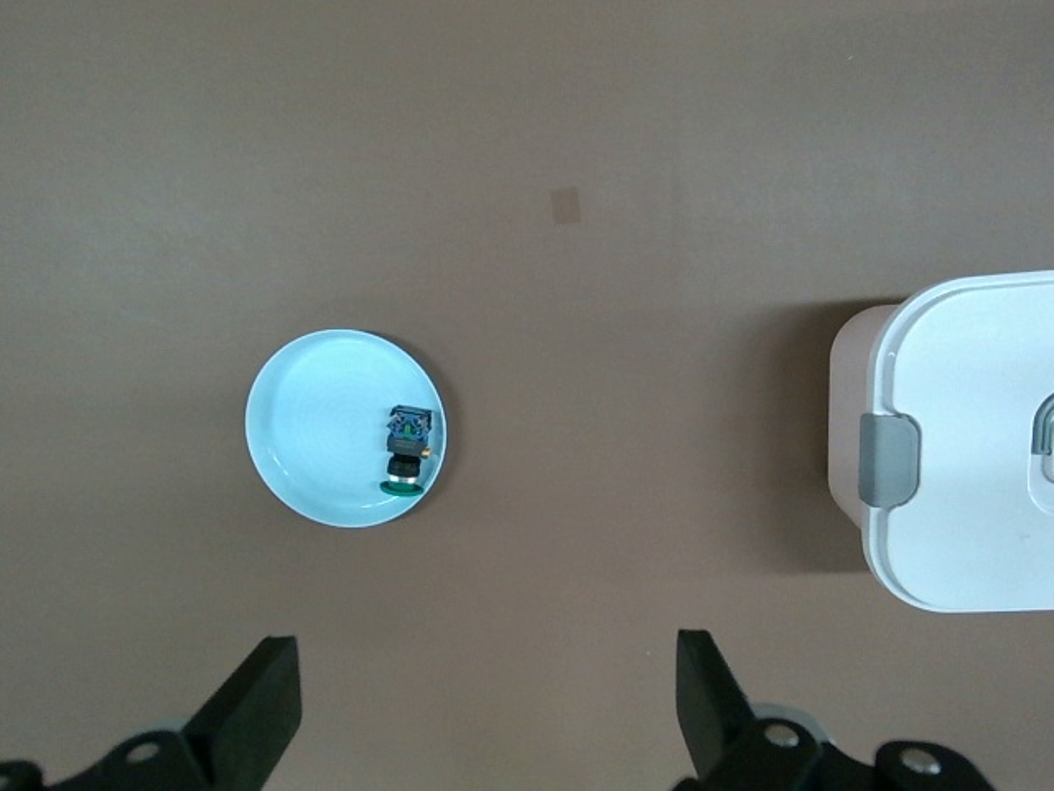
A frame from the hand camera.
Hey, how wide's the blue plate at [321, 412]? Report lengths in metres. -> 0.184
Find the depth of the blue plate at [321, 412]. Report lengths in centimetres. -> 59.2
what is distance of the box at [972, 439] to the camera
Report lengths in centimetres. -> 42.5
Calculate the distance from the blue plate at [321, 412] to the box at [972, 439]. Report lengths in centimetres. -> 51.9
